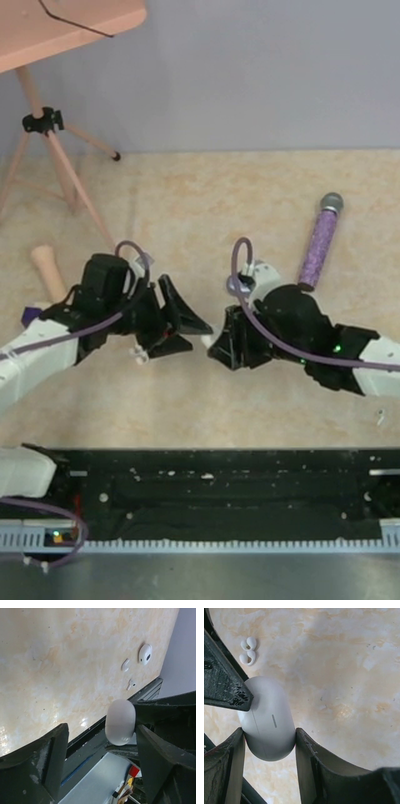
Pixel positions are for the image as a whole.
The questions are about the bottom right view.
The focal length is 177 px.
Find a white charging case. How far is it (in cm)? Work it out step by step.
Pixel: (268, 716)
Edge pixels: (255, 677), (276, 760)
Span in pixels = sqrt((276 - 255)^2 + (760 - 677)^2) = 86 px
True span ≈ 6.5 cm
Distance from the camera = focal length * true span / span in pixels = 177 * 6.5 / 86 = 13.4 cm
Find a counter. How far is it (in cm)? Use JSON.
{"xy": [356, 681], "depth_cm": 22.1}
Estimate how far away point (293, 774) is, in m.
0.25
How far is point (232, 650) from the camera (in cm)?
31.6
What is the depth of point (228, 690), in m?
0.11
